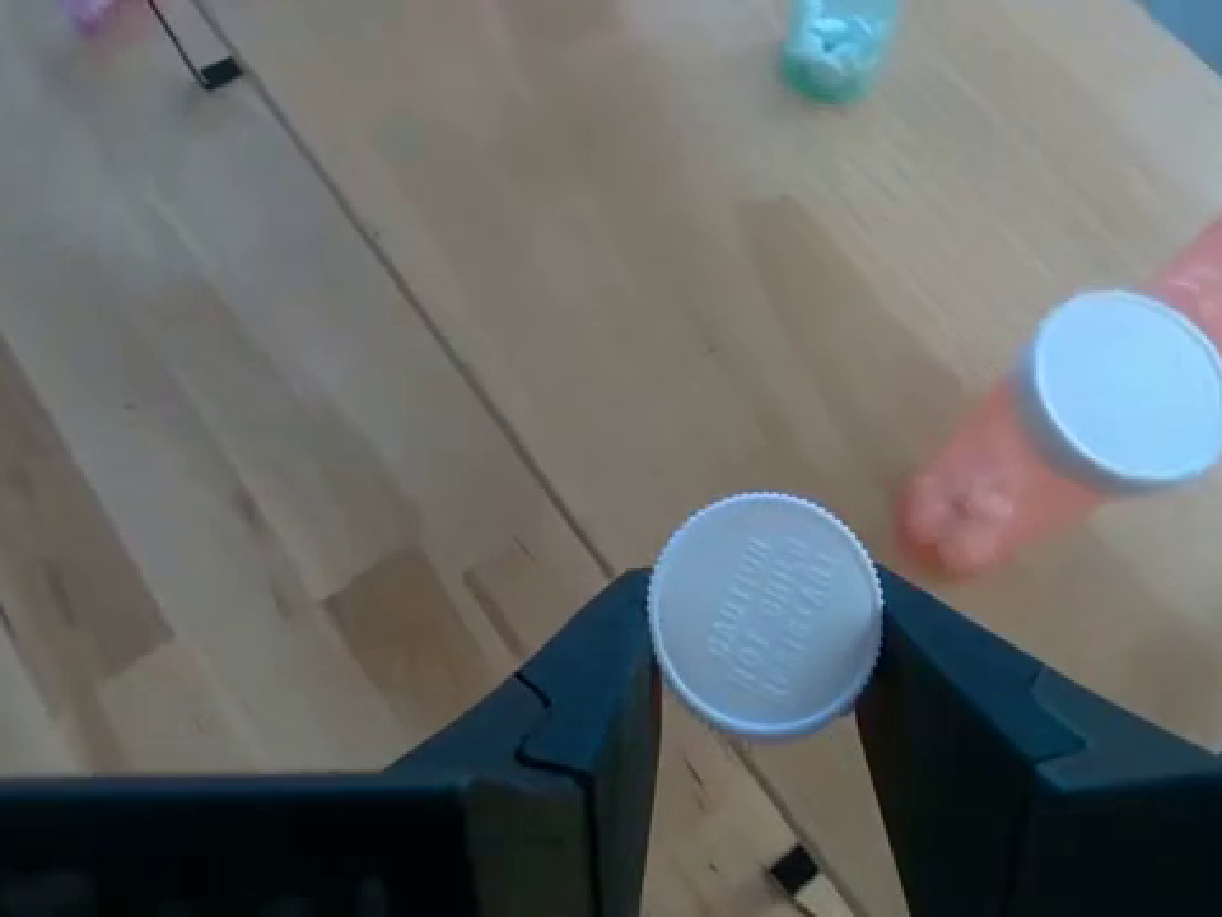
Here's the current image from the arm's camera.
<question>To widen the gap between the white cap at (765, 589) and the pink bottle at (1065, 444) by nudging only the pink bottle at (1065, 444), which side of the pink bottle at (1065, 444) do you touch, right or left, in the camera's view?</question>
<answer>left</answer>
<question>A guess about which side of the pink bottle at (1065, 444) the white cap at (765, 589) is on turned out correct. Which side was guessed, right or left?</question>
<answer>left</answer>
